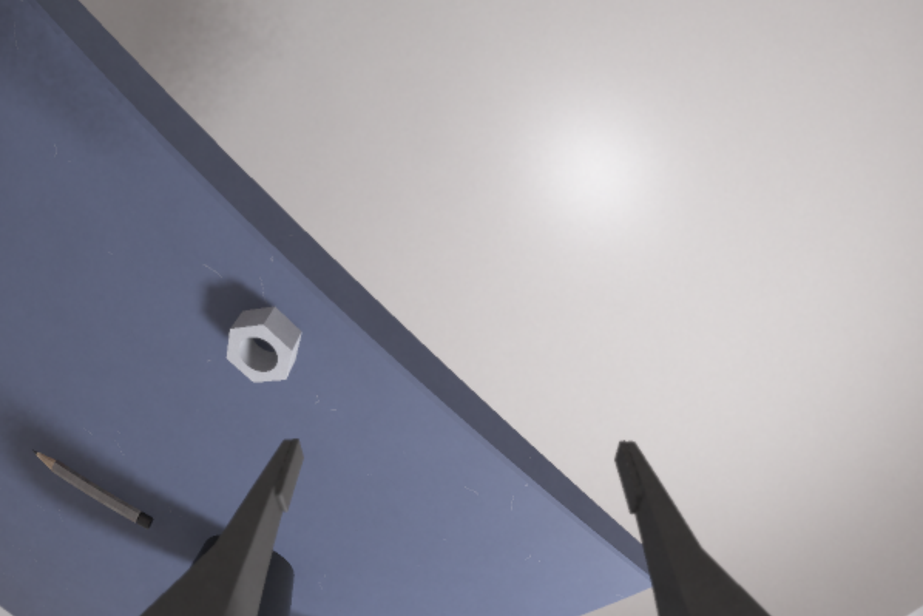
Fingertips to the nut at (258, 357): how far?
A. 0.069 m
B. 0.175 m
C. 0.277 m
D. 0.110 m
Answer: D.
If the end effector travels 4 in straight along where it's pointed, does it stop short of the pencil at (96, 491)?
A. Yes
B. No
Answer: B.
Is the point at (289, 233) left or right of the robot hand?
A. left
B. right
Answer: A.
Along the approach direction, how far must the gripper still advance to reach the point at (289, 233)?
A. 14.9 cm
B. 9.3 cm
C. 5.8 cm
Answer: B.
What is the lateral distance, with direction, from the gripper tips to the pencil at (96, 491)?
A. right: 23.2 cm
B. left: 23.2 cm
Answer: B.
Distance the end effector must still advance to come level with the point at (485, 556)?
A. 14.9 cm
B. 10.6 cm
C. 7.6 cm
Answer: C.
